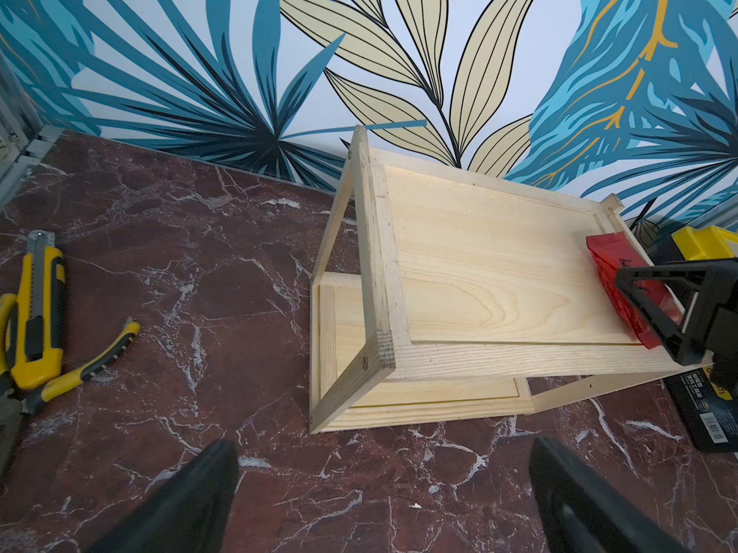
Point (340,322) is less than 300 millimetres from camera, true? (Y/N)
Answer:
N
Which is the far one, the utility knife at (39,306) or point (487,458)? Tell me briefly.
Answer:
Point (487,458) is further.
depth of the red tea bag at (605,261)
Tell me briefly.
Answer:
Around 269 millimetres.
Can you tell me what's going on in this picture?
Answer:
A small two-level wooden shelf stands on a dark red marbled surface in front of leaf-patterned wallpaper, with a red packet by a black gripper at its right end and hand tools off to the left.
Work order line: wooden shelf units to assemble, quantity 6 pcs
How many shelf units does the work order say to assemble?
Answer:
6 pcs
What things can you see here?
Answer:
I can see a wooden shelf, a red packet, a yellow and black utility knife, yellow-handled pliers, a yellow and black item at the right edge, and parts of a black gripper.
